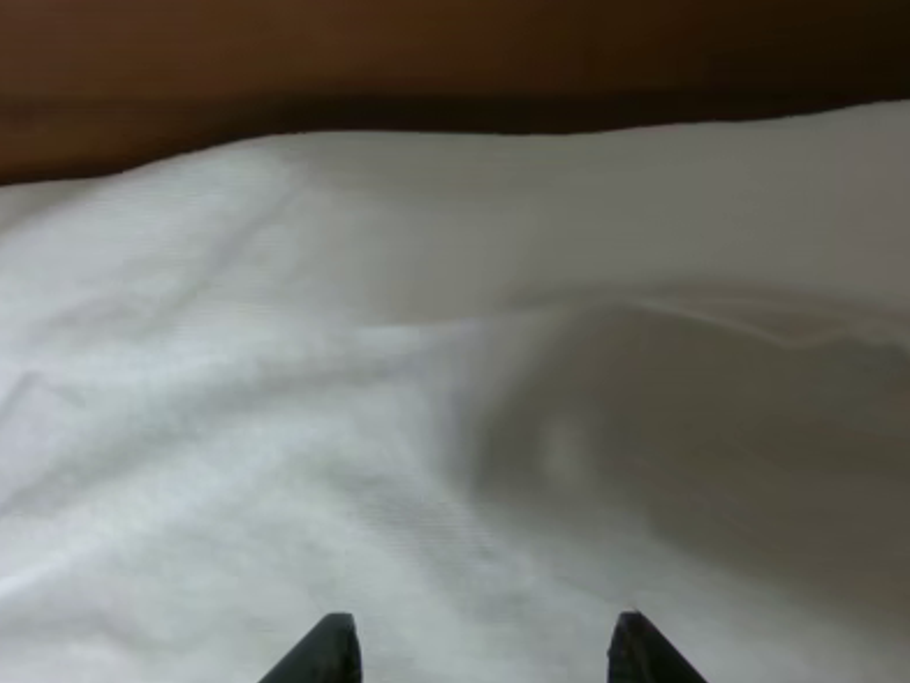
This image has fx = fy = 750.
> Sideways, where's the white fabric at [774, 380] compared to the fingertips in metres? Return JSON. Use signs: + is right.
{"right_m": 0.042}
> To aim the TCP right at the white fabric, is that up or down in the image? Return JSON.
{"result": "up"}
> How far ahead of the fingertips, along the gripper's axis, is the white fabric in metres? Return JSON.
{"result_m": 0.030}
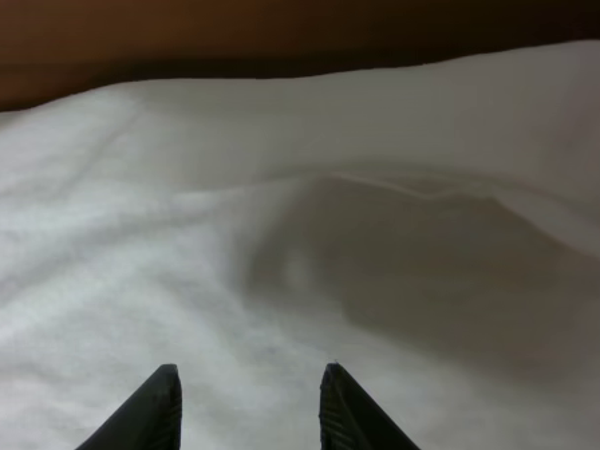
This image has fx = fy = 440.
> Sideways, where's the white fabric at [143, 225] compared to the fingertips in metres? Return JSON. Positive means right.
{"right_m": -0.032}
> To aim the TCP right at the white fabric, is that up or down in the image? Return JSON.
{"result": "up"}
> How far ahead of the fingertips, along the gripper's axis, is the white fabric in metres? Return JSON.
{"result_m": 0.046}
